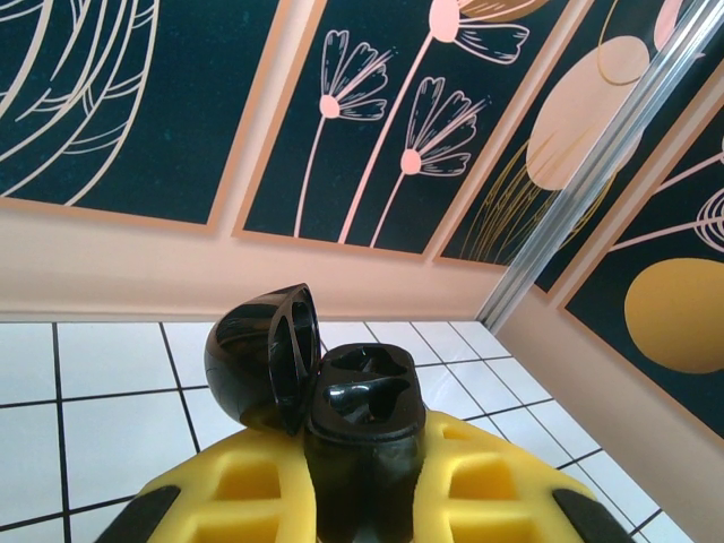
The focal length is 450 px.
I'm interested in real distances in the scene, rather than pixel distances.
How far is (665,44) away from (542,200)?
0.964 ft

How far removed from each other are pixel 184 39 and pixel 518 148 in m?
0.494

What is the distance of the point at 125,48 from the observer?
0.363 meters

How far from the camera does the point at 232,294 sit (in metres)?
0.572

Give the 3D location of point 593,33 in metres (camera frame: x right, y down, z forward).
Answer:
(0.321, -0.331, 0.608)

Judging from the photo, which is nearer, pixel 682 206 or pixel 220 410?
pixel 220 410

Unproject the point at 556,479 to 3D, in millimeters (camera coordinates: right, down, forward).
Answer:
(29, 30, 65)

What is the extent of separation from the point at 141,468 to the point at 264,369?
361mm

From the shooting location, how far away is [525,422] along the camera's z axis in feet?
2.148

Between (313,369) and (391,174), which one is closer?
(313,369)

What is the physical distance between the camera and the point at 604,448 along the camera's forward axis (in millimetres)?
752

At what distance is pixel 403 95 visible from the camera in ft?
1.710

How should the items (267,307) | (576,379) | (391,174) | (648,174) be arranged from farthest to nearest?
1. (576,379)
2. (648,174)
3. (391,174)
4. (267,307)

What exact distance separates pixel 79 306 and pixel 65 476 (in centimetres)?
20.2

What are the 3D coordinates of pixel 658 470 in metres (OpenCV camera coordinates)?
(0.466, 0.305, 0.690)

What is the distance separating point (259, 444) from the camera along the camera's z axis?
0.245 ft

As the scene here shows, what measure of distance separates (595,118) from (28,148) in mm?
769

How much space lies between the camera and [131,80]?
0.379m

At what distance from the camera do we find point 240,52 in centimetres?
40.8

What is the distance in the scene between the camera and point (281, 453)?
0.238 feet

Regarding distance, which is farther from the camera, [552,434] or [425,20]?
[552,434]

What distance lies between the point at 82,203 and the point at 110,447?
0.224 m

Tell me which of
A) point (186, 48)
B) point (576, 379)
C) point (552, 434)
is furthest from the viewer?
point (576, 379)
